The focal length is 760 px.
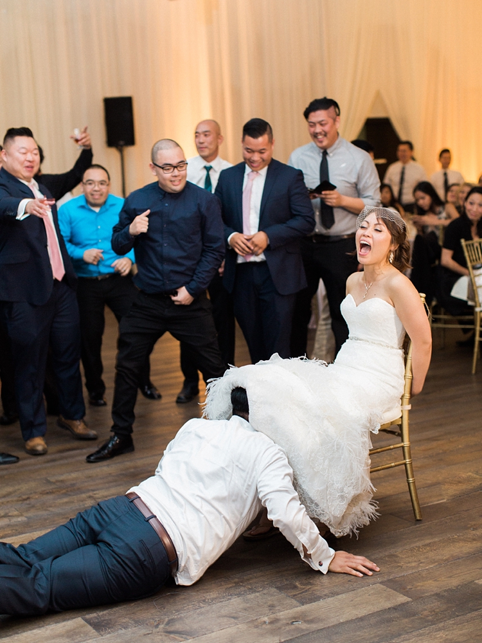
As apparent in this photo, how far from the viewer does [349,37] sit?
10695mm

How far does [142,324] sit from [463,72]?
9176mm

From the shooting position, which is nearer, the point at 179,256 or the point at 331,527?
the point at 331,527

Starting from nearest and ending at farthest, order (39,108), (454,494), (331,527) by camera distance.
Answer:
(331,527), (454,494), (39,108)

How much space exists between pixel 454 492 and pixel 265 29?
348 inches

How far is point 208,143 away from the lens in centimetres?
494

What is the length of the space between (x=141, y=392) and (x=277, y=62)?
701cm

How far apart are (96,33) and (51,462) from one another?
7.58 meters

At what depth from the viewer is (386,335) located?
8.68 feet

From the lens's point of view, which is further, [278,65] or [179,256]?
[278,65]

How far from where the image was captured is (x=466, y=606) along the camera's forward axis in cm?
209

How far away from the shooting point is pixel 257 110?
35.1 ft

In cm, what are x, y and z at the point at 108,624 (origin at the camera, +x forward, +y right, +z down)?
(208, -36, 83)

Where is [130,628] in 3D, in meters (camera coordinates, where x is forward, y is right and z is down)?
(2.05, -0.30, 0.83)

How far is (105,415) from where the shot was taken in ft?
15.3

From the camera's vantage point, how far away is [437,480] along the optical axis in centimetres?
319

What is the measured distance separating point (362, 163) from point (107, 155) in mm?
6482

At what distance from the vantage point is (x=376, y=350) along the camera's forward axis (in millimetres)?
2648

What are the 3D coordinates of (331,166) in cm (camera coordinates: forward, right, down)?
(449, 54, -92)

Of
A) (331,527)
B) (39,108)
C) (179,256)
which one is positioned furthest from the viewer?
(39,108)

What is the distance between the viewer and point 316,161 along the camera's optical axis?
4.54 metres

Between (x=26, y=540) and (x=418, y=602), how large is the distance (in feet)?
4.70

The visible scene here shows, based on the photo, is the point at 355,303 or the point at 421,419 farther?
the point at 421,419
